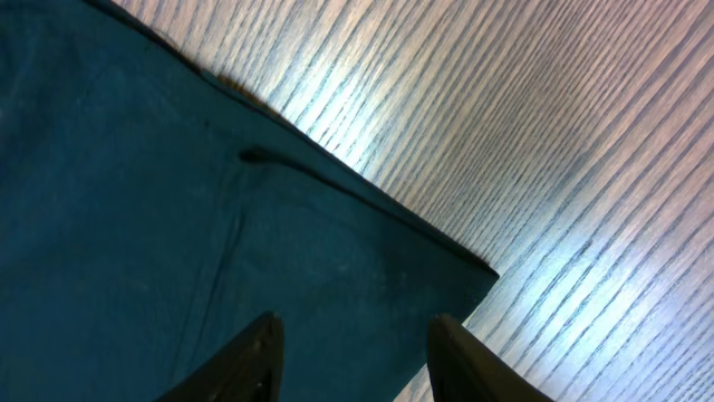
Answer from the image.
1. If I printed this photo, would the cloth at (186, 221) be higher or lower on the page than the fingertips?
higher
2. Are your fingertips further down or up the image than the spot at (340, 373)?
up
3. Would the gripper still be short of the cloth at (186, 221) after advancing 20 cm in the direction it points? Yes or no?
no
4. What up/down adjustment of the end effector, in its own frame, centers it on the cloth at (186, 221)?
down 3.2 cm
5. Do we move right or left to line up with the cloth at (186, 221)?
left
